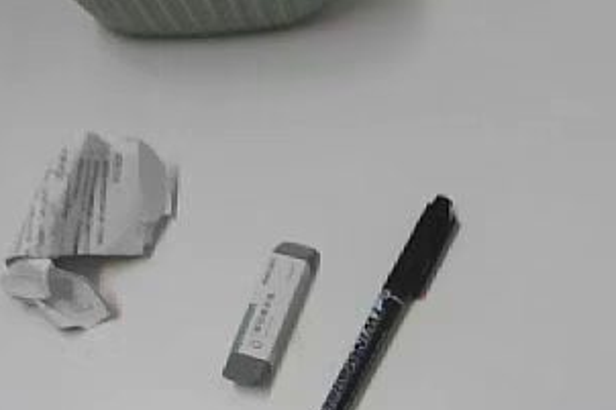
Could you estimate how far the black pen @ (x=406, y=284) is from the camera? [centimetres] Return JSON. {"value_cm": 37.8}
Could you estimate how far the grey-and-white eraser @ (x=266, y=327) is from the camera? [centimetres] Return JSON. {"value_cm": 37.6}
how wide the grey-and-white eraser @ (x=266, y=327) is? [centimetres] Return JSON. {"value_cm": 1.9}
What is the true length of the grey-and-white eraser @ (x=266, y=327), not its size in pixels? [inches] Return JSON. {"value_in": 2.4}
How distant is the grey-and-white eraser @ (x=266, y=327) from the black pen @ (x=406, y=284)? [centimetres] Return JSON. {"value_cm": 5.5}
